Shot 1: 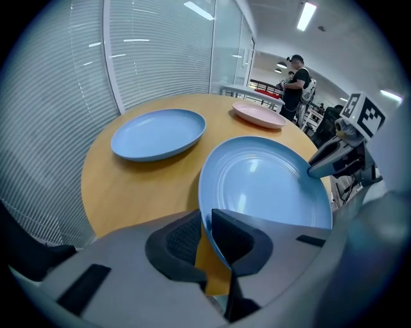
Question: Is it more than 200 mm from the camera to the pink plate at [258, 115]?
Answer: yes

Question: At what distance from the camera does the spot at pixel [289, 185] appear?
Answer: 145 mm

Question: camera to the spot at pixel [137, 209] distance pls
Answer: 133 mm

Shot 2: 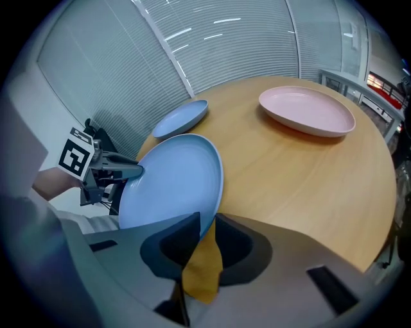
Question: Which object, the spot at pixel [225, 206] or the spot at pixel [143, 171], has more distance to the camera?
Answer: the spot at pixel [143, 171]

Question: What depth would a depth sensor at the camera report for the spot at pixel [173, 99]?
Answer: 676 mm

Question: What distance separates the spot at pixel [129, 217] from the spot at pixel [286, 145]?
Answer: 344 mm

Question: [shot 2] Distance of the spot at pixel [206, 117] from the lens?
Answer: 350 mm

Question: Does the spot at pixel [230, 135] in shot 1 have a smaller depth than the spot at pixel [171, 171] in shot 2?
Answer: no

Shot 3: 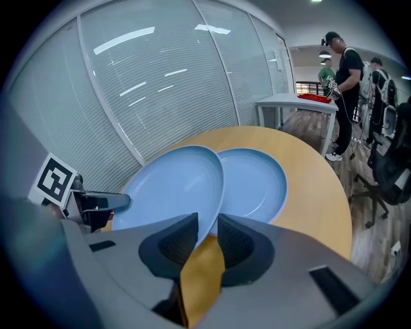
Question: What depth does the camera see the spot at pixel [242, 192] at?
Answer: 215 mm

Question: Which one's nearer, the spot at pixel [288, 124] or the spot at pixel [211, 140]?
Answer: the spot at pixel [211, 140]

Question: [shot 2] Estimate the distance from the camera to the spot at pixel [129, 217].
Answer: 146 mm

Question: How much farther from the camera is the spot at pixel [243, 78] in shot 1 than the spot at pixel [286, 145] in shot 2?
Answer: 2039 mm

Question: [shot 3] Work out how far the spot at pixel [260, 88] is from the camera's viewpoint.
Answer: 1145 mm

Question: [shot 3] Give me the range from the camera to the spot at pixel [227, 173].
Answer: 248 mm

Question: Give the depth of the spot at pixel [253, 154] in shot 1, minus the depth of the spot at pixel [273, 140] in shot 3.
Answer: -190 mm

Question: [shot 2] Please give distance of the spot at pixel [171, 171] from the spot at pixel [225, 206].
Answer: 118 mm

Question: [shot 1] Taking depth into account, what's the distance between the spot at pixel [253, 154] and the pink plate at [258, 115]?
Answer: 381 mm

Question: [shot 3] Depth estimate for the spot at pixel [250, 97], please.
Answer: 1099 mm

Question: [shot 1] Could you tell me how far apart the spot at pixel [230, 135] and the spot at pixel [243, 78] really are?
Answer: 3274 mm

